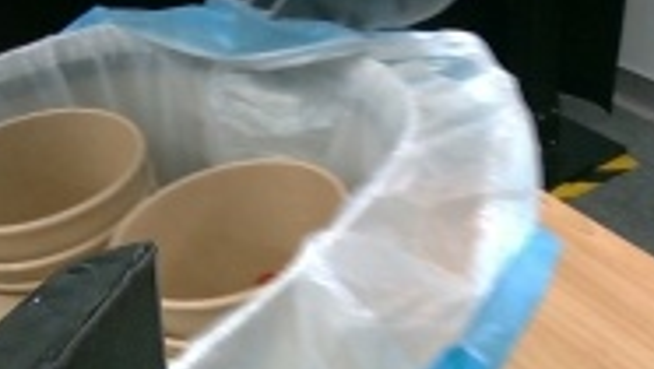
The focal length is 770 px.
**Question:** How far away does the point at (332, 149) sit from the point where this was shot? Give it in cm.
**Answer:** approx. 27 centimetres

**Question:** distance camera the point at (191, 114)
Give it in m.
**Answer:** approx. 0.32 metres

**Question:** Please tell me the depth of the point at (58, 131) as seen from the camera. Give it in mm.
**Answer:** approx. 294 millimetres

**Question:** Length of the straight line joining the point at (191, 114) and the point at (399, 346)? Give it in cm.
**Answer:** approx. 18 centimetres

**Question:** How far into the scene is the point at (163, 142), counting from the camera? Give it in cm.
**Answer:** approx. 33 centimetres

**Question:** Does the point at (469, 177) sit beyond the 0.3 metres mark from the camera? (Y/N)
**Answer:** N

